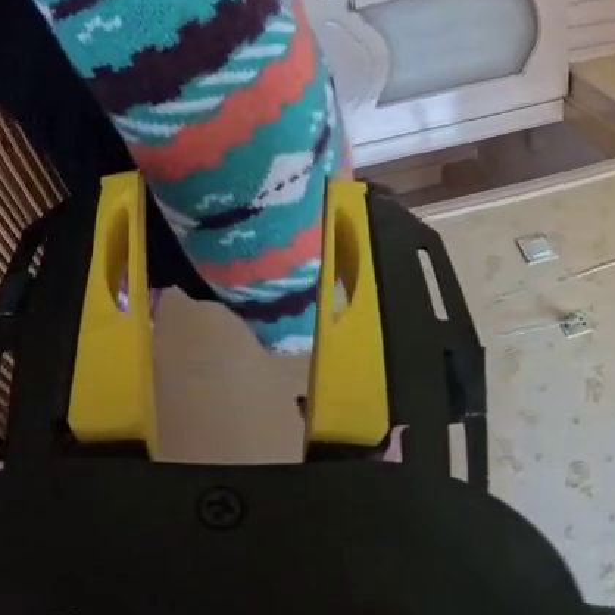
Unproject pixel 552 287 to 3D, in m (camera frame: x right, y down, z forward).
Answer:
(0.566, -0.014, 0.891)

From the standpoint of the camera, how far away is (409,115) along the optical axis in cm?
161.8

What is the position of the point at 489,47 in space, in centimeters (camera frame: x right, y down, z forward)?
(79.4, -98.8, 139.0)

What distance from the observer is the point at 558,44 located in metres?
1.373

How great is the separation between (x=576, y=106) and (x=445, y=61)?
2.201 feet

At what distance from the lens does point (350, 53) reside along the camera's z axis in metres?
1.417

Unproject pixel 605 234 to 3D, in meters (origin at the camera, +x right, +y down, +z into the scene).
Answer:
(0.772, -0.130, 0.924)

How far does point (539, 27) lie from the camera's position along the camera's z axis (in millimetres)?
1320

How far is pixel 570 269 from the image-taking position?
89.8 cm

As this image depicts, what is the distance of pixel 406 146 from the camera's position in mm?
1719

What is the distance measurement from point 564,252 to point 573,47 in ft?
3.941

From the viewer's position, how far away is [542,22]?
51.39 inches

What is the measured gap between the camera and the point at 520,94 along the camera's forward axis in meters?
1.542

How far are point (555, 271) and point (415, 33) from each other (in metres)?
1.078

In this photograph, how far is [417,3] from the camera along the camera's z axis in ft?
4.146

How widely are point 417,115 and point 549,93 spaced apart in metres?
0.647
